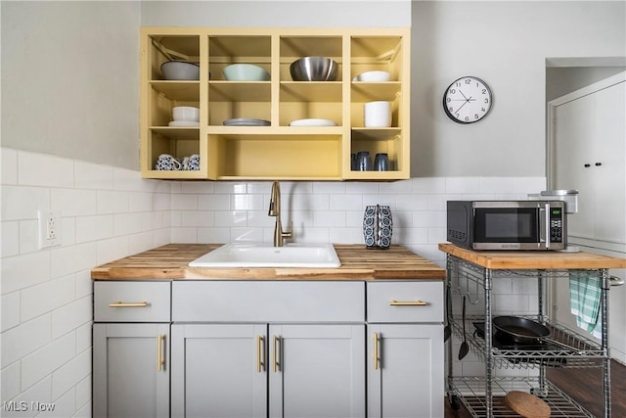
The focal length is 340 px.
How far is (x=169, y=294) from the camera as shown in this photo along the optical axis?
143cm

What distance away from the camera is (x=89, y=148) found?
141 cm

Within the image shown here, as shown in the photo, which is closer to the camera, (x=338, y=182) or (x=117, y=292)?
(x=117, y=292)

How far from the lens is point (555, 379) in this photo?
2311 mm

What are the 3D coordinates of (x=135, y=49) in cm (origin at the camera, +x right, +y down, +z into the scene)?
(-92, -83, 180)

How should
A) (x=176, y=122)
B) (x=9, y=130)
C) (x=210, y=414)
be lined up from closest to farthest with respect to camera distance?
(x=9, y=130) < (x=210, y=414) < (x=176, y=122)

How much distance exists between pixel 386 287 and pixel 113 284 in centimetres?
113

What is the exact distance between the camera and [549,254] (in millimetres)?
1637

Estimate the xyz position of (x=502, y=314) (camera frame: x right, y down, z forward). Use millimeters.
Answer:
(1185, 662, 2160)

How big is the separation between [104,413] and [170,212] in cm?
110

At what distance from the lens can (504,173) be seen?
2.15 metres

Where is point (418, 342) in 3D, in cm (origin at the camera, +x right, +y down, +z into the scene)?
(44, 55, 143)

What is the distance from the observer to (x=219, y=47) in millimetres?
1983

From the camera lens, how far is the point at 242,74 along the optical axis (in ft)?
6.05

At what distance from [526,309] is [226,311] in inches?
73.1

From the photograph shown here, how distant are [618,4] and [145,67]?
2.85m

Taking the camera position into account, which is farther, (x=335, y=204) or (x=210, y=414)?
(x=335, y=204)

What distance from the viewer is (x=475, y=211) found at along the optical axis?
168 centimetres

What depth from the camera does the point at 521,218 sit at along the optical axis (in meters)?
1.67

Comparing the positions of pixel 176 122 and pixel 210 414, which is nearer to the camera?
pixel 210 414

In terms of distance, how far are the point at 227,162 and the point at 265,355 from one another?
1206 mm

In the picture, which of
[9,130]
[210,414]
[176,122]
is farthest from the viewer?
[176,122]

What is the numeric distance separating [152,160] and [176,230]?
0.49 meters
